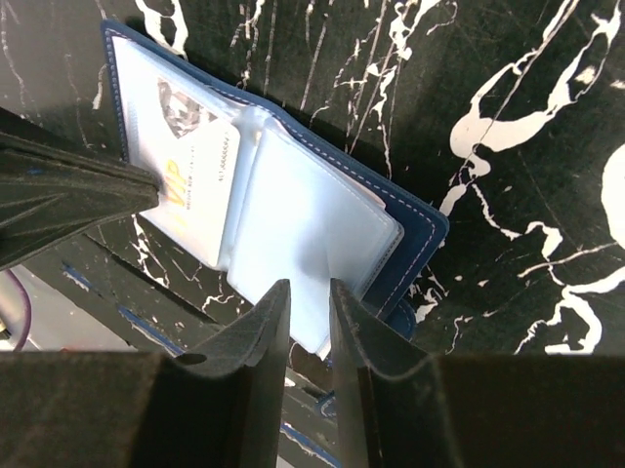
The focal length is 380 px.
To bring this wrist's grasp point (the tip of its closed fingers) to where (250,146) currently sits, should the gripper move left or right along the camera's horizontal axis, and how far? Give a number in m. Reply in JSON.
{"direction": "left", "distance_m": 0.022}

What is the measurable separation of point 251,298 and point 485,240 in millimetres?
115

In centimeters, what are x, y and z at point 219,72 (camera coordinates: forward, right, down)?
(14.6, -3.6, -6.4)

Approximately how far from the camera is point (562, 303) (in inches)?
4.93

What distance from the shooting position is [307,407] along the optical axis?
263 mm

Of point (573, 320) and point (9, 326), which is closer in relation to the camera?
point (573, 320)

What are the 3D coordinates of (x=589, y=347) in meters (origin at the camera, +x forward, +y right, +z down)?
(0.129, 0.094, 0.037)

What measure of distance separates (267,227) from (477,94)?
0.092 meters

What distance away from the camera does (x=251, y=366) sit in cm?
6.8

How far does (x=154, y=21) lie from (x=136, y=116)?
4.0cm

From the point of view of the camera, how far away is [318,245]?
14.7 cm

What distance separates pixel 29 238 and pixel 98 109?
74 millimetres

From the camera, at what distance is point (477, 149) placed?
0.372 feet

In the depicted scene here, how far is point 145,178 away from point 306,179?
8.3 centimetres

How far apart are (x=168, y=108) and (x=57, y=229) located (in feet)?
0.258

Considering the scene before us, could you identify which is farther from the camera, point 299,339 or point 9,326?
point 9,326

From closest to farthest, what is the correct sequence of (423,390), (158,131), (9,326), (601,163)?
1. (423,390)
2. (601,163)
3. (158,131)
4. (9,326)

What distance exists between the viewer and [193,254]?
8.09 inches

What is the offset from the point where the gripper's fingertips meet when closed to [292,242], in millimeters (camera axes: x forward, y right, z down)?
(6, -7, -18)

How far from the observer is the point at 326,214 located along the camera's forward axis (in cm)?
13.8

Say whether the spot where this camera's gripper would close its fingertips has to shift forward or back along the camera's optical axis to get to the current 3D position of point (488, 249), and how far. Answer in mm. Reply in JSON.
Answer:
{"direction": "back", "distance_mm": 21}

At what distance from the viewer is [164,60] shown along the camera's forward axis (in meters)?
0.145

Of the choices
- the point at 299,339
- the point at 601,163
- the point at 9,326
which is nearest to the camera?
the point at 601,163

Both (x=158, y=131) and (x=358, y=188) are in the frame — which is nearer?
(x=358, y=188)

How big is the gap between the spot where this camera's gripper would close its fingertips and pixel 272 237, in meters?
0.028

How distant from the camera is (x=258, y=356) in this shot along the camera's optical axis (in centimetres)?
7.5

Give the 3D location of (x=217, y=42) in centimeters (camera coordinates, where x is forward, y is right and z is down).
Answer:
(14.0, -3.5, -7.2)
